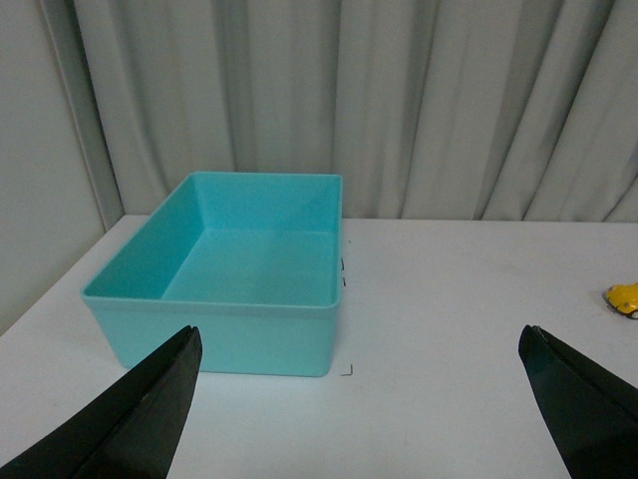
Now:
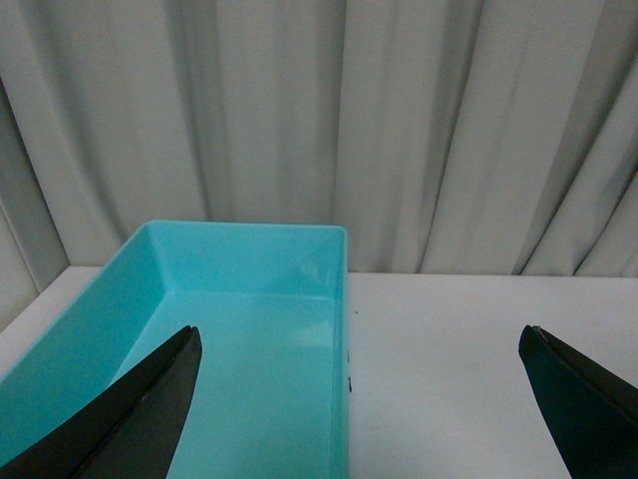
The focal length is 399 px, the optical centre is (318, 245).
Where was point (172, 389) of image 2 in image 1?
on the gripper
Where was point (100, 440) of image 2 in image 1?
on the gripper
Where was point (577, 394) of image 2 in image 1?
on the gripper
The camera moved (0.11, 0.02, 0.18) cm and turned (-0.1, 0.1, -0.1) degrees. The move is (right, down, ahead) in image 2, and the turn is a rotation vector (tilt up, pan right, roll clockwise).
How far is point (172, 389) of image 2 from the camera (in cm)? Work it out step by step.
Match in image 1: it moves with the camera, so can't triangulate
Depth by eye ≈ 8.4 cm
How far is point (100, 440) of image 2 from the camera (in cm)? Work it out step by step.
Match in image 1: it moves with the camera, so can't triangulate
Depth by eye ≈ 6.3 cm
